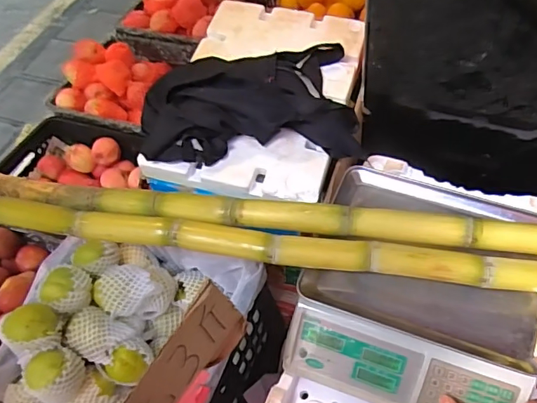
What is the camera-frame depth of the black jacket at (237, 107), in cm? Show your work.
Edges: (140, 128), (355, 113)
True size parallel to the image plane: about 35.2 cm
Size in the image = sqrt((355 - 140)^2 + (128 - 113)^2) = 216 px
Focal length: about 480 px
Distance = focal length * true size / size in the image = 480 * 35.2 / 216 = 78.2 cm
